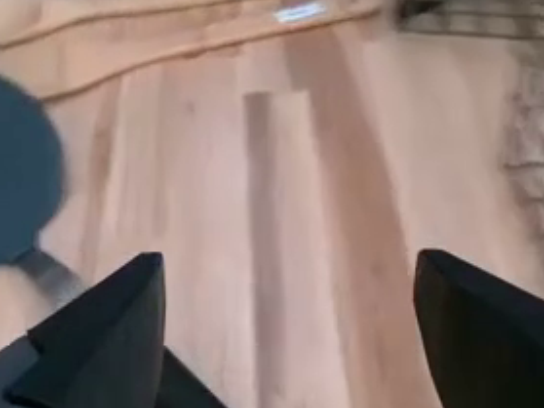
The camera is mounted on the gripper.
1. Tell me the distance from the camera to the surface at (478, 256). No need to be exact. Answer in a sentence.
The distance from the camera to the surface at (478, 256) is 14 inches.
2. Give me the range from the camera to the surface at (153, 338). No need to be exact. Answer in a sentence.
In camera coordinates, the surface at (153, 338) has a depth of 4 inches.
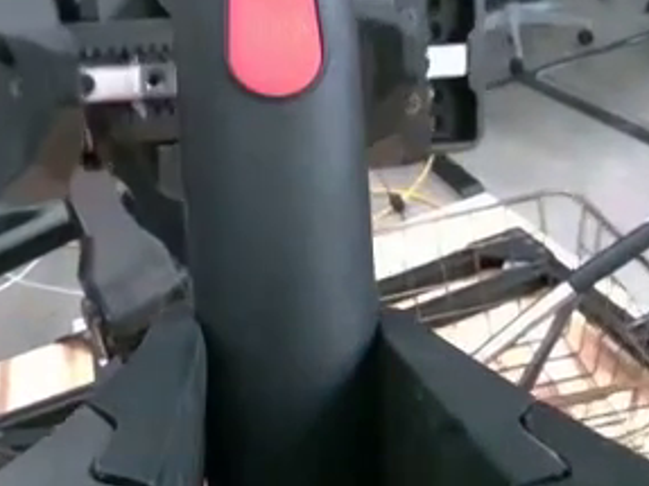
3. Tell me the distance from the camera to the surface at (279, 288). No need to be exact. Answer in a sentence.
The distance from the camera to the surface at (279, 288) is 4 inches.
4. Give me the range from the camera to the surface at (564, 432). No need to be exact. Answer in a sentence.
In camera coordinates, the surface at (564, 432) has a depth of 3 inches.
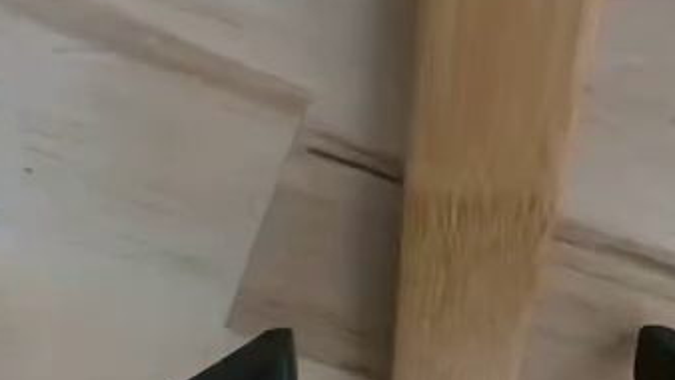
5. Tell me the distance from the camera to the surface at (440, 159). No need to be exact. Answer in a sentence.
The distance from the camera to the surface at (440, 159) is 3 inches.
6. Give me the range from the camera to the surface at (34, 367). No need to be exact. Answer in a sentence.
In camera coordinates, the surface at (34, 367) has a depth of 5 inches.
